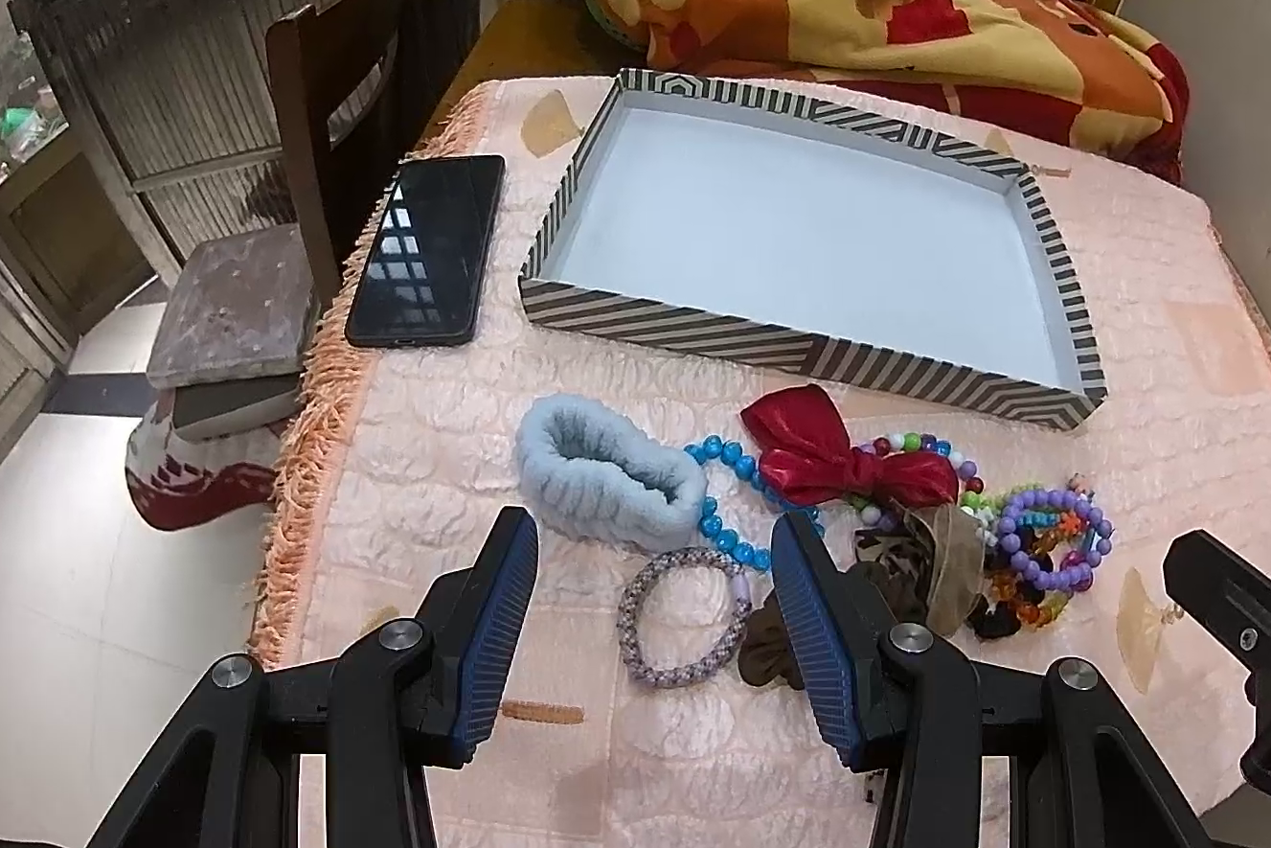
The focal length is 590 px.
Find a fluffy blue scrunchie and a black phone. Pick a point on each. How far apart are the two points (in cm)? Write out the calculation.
Fluffy blue scrunchie: pixel (592, 474), depth ≈ 22.1 cm
Black phone: pixel (421, 284), depth ≈ 31.3 cm
Offset in the image plane ≈ 14.1 cm
Depth offset = 31.3 - 22.1 = 9.2 cm
Straight-line distance = sqrt(offset in the image plane^2 + depth offset^2) = sqrt(14.1^2 + 9.2^2) = 16.8 cm
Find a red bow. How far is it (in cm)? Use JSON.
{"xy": [810, 461], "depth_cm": 25.1}
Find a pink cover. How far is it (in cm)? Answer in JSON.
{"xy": [683, 824], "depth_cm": 18.3}
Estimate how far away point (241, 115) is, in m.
0.71
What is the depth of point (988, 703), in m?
0.07
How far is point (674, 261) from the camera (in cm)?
33.6
